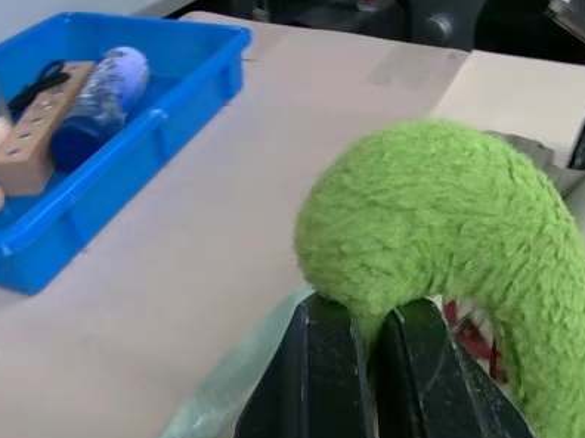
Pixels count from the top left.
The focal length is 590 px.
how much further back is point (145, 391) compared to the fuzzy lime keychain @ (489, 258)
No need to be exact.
Roughly 238mm
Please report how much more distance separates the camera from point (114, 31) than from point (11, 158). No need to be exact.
Roughly 176mm
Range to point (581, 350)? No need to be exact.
Roughly 88mm
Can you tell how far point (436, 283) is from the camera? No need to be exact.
Roughly 90mm
